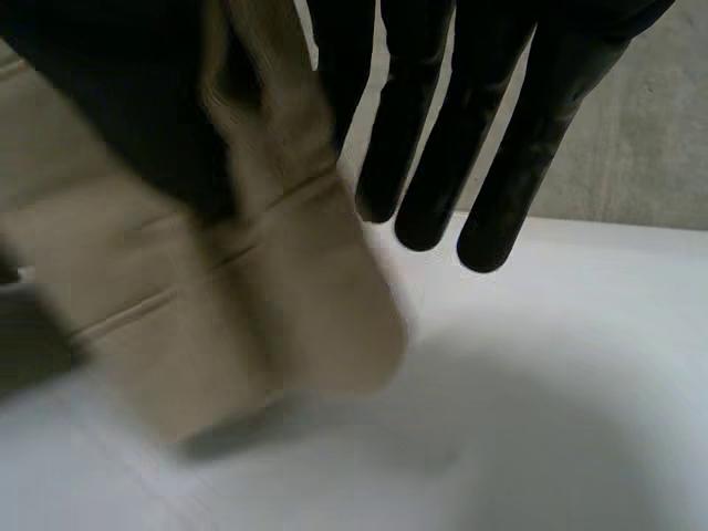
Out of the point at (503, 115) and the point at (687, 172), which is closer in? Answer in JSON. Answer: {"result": "point at (687, 172)"}
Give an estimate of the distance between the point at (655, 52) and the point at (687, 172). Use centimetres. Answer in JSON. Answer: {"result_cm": 13.0}
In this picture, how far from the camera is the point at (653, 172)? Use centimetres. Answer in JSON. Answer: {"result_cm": 47.7}
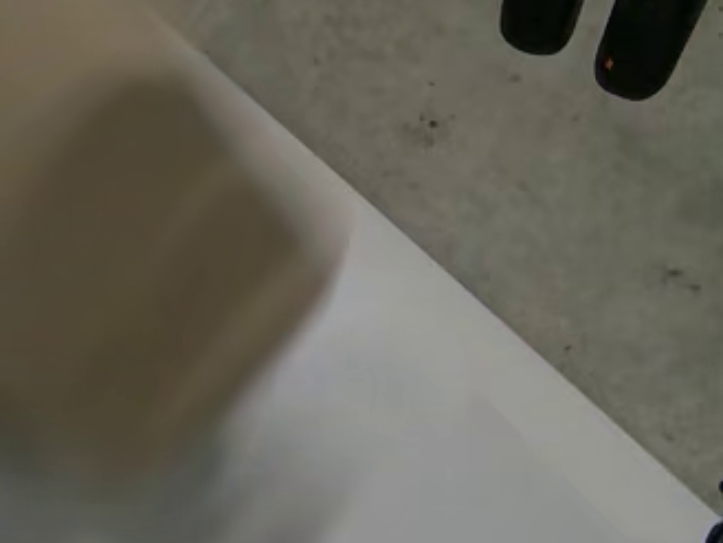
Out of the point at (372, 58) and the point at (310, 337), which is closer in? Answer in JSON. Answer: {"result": "point at (310, 337)"}
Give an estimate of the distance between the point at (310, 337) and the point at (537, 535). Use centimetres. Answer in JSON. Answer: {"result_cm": 13.8}
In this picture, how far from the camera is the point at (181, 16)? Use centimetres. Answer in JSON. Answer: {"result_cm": 70.7}
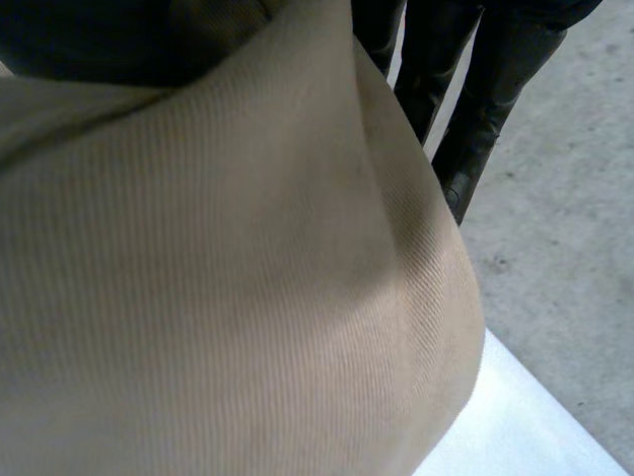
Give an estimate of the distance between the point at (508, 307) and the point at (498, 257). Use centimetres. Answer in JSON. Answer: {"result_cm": 6.8}
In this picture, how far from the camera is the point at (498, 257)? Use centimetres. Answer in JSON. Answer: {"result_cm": 54.5}
